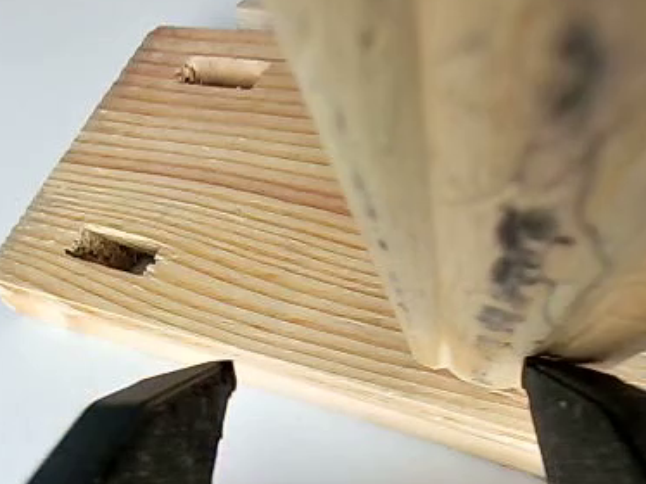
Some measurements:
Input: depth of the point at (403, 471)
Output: Roughly 14.3 centimeters
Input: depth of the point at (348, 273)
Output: Roughly 16.1 centimeters
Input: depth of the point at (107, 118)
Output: Roughly 23.7 centimeters
